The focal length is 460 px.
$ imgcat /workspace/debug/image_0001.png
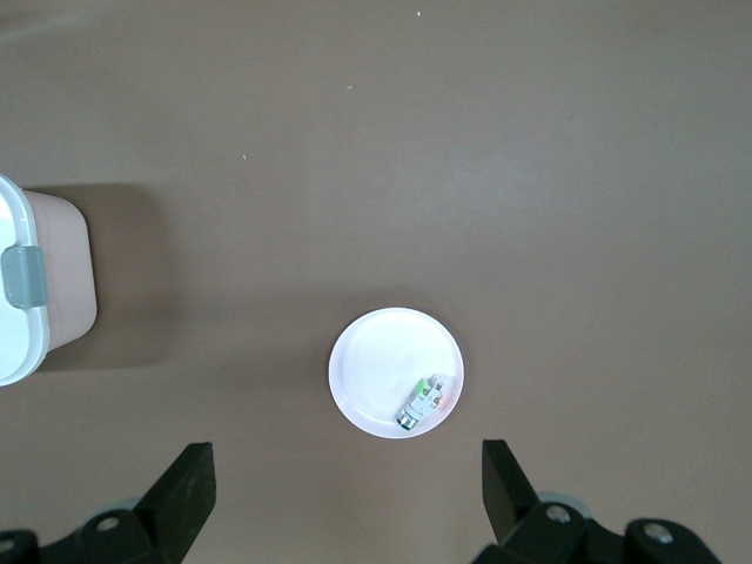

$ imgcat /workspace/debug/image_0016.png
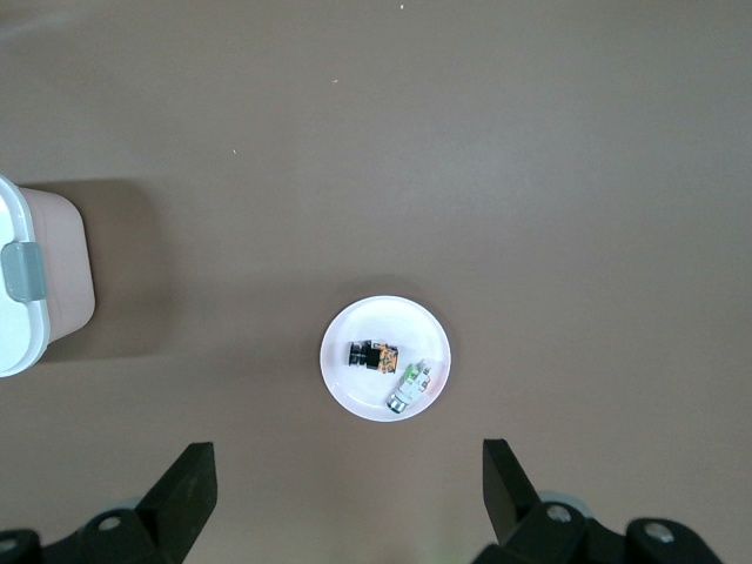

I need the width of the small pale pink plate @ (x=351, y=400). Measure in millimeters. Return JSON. {"result_mm": 185}
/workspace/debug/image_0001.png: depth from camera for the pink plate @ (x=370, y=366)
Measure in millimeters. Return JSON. {"result_mm": 626}
